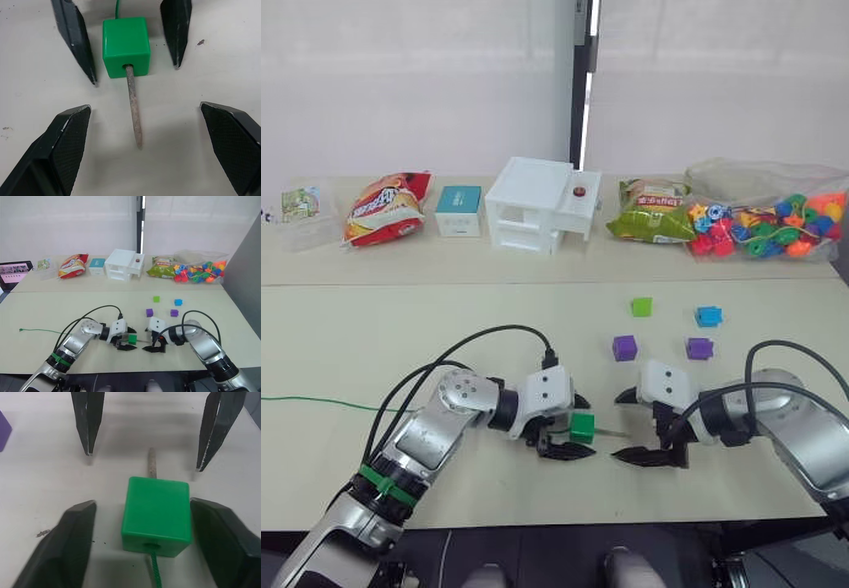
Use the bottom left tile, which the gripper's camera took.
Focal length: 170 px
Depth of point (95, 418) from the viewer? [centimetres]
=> around 11.0 centimetres
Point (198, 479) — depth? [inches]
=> around 4.6 inches
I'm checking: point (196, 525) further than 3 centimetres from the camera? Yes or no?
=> yes
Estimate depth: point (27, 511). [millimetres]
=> around 101 millimetres
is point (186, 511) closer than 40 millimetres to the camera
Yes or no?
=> no
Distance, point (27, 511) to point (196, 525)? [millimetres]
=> around 97 millimetres
